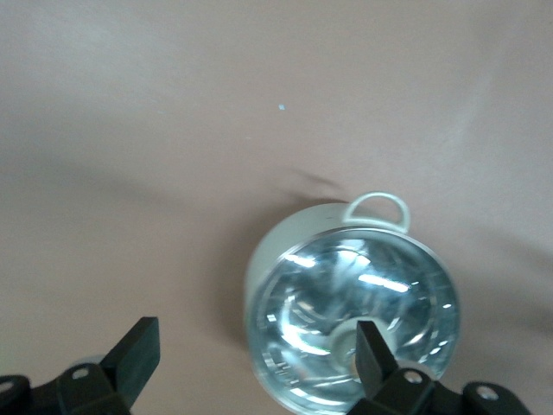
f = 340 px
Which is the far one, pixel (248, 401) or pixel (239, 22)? That's pixel (248, 401).
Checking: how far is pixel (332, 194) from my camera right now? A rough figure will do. 0.47 metres or so.
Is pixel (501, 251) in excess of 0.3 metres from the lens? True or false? true
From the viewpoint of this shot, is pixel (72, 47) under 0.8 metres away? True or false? true
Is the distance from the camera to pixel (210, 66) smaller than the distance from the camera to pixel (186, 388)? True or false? true
